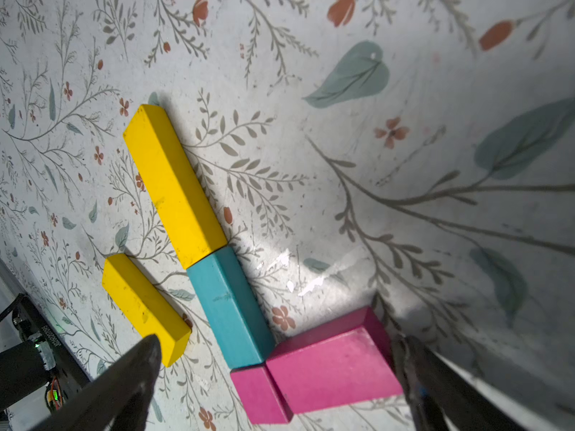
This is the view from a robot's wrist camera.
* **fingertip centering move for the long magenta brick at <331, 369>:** 20 mm right / 18 mm down
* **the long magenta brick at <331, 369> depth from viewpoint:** 107 mm
